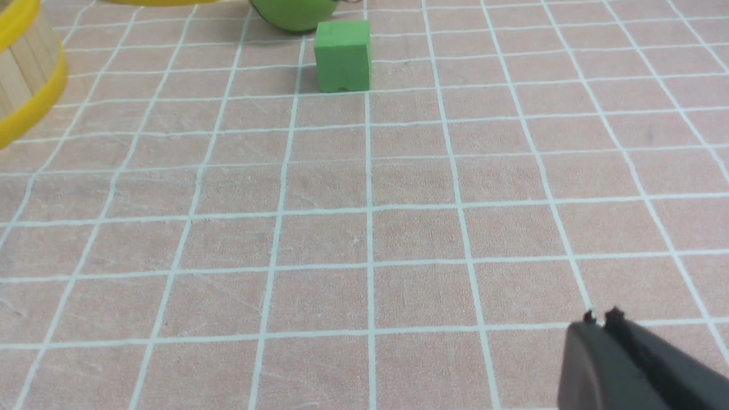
Operator: Hey, which is nearer the camera, the spot at (200, 359) or the spot at (424, 203)?
A) the spot at (424, 203) B) the spot at (200, 359)
Robot: B
Operator: Hey, which is nearer the camera, the spot at (303, 393) or the spot at (721, 175)?
A) the spot at (721, 175) B) the spot at (303, 393)
Robot: B
Operator: Hey, which is nearer the camera, the spot at (230, 387) or the spot at (687, 245)?
A) the spot at (687, 245) B) the spot at (230, 387)
Robot: B
Operator: I'd like the distance from the camera to the spot at (297, 289).
A) 56 cm B) 29 cm
Robot: B
Operator: Judging from the image, how far is the spot at (721, 175) from the spot at (297, 289)?
A) 37 cm B) 15 cm C) 24 cm D) 57 cm
Robot: C
